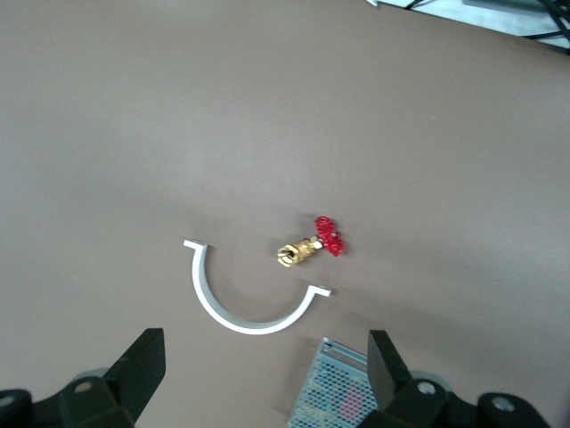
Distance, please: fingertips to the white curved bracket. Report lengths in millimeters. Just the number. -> 306
